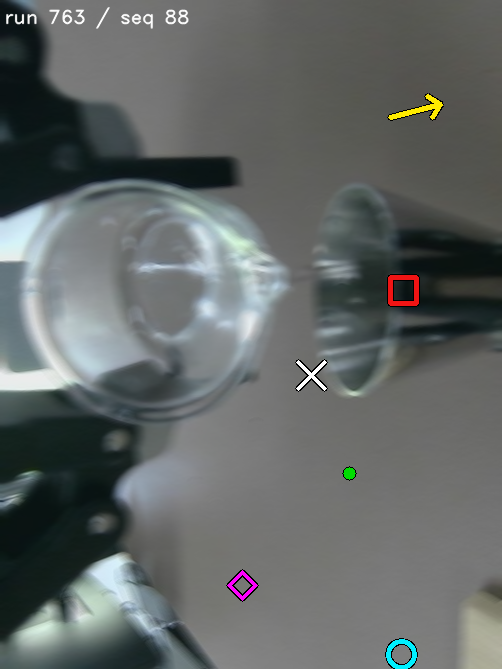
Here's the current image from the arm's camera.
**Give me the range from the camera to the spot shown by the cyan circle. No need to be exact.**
331 millimeters

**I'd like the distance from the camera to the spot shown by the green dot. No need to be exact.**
355 millimeters

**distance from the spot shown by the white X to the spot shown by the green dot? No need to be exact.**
77 millimeters

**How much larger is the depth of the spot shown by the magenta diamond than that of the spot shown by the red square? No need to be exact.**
410 millimeters

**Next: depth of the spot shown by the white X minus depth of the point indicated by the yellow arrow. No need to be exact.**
116 millimeters

